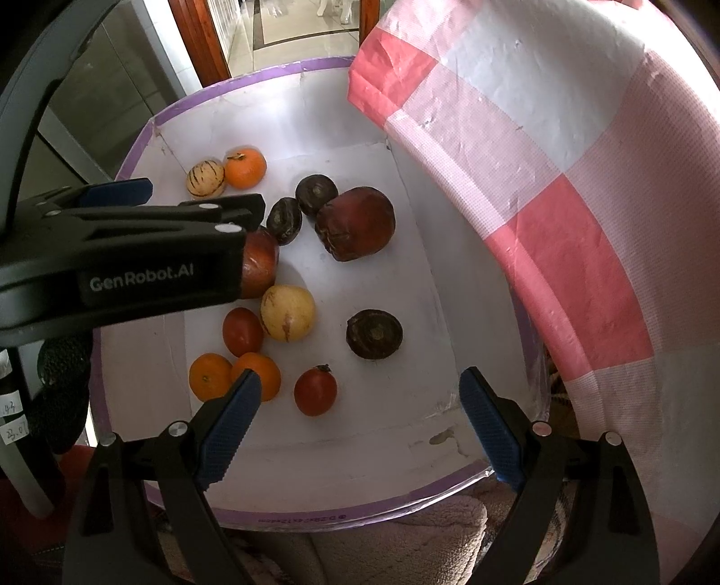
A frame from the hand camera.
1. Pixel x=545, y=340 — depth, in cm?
7.5 cm.
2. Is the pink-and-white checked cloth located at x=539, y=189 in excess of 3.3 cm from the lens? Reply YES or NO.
YES.
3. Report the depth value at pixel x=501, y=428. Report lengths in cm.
About 7.0 cm.
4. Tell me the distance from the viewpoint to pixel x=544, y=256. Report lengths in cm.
Close to 6.6 cm.
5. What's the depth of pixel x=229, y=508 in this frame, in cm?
The depth is 10.1 cm.
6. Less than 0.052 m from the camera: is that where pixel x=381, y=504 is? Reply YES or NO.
NO.
